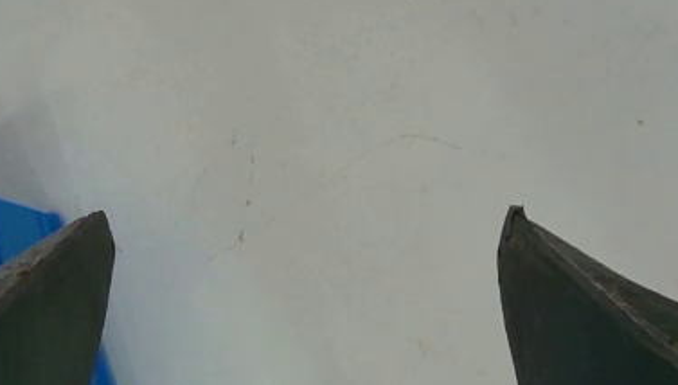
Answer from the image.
The depth of the spot at (441, 146) is 43.3 centimeters.
As far as I can tell, the spot at (151, 92) is 51.1 centimeters from the camera.
From where the picture was taken, the spot at (391, 130) is about 44.5 centimeters away.
The spot at (509, 384) lies at a distance from the spot at (441, 146) of about 13.0 centimeters.
The distance from the camera to the spot at (241, 76) exceeds that to the spot at (509, 384) by 9.4 centimeters.
